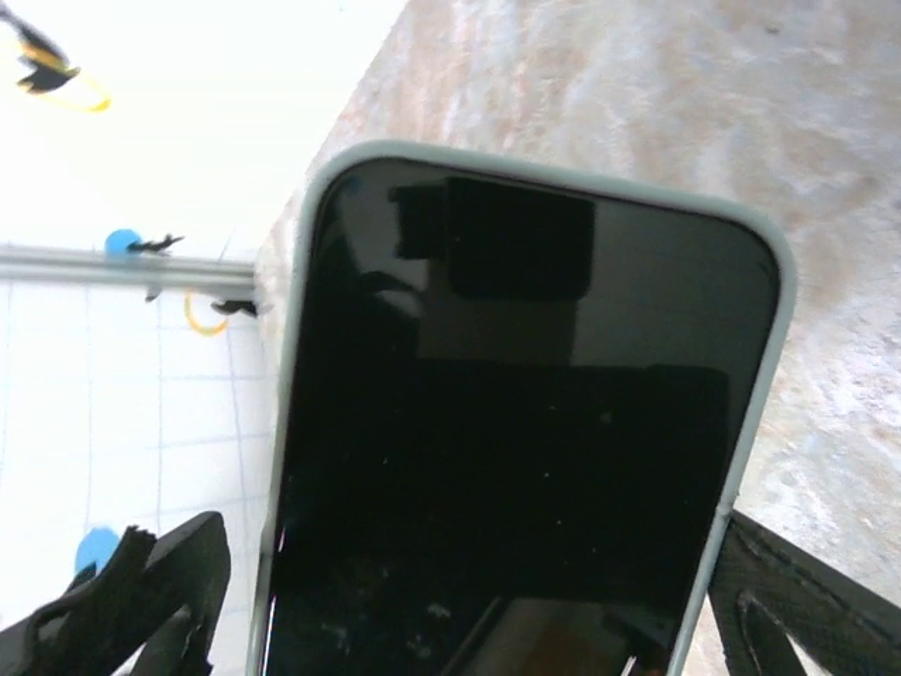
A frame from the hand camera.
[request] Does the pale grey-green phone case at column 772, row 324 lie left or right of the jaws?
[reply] right
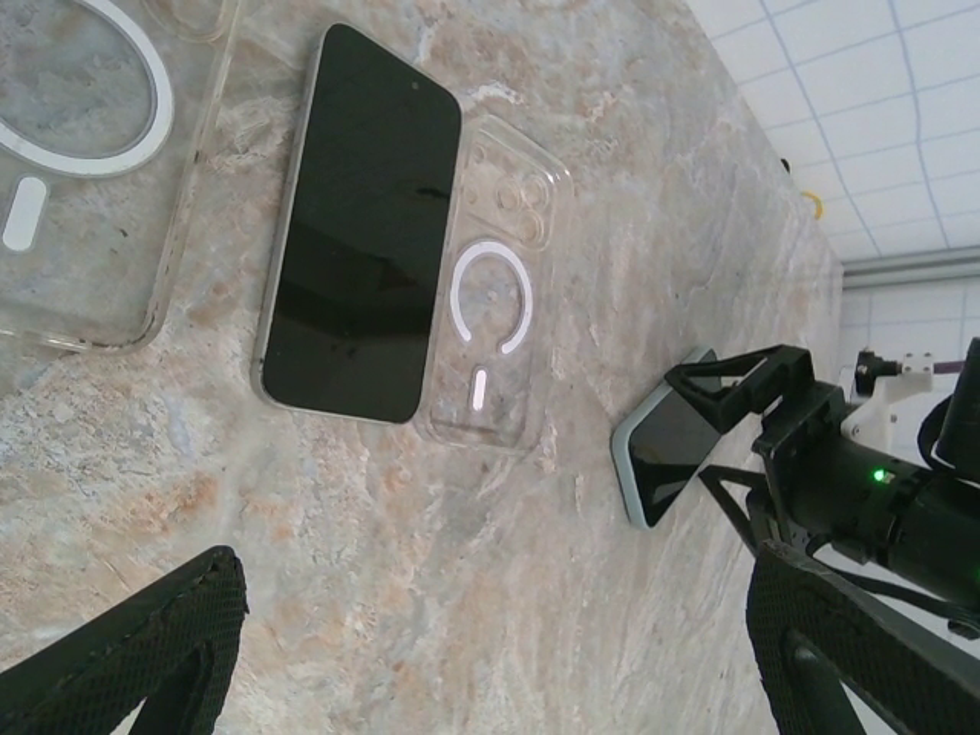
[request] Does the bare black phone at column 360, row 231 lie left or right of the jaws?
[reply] left
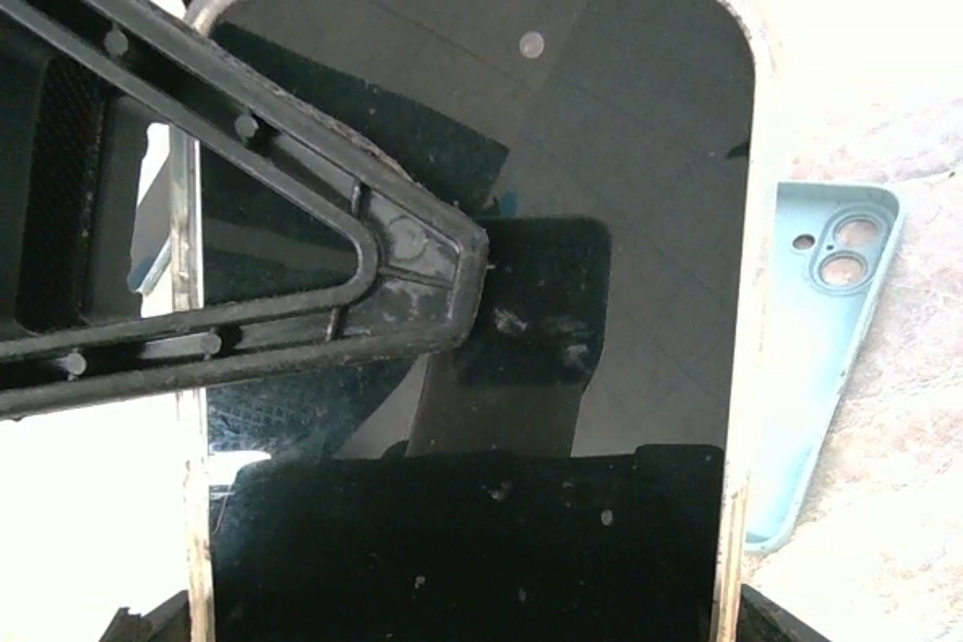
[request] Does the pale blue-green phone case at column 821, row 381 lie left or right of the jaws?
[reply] right
